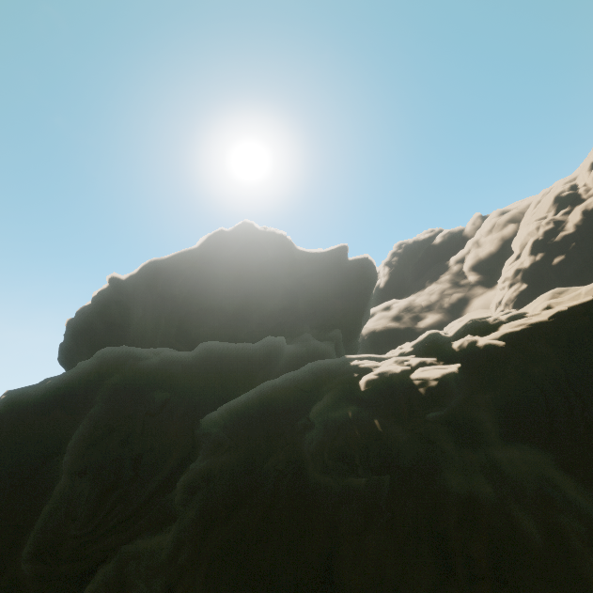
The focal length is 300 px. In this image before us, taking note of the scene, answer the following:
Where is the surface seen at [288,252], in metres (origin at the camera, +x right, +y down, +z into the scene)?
(-1.15, -6.55, 44.62)

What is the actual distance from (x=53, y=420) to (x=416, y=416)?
781 inches

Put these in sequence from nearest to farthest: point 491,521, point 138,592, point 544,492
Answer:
point 491,521
point 544,492
point 138,592

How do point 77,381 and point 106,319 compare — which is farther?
point 106,319

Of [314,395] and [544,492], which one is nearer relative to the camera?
[544,492]

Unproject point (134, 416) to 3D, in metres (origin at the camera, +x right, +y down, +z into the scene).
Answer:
(-9.16, 6.81, 17.03)

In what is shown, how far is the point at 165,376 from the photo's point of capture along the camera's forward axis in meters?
18.9

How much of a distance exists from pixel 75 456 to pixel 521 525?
64.0ft

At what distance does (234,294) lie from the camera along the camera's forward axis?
3901 centimetres

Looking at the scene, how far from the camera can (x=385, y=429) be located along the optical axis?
12.1 m

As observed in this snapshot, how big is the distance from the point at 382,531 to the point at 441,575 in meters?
2.07

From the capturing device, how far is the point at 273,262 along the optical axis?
41.8m

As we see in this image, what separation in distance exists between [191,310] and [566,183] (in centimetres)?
7248

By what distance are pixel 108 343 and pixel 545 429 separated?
148 ft

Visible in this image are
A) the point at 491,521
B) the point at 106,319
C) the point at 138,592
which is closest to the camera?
the point at 491,521

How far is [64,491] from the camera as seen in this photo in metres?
15.4

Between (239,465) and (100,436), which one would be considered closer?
(239,465)

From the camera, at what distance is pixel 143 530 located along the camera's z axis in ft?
55.1

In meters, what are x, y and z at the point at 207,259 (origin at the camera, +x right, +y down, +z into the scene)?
(-11.94, -4.89, 40.09)

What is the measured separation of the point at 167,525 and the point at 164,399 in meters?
7.02

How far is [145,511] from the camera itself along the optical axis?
16368 millimetres

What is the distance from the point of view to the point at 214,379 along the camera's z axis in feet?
69.8

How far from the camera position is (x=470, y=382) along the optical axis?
14242 millimetres
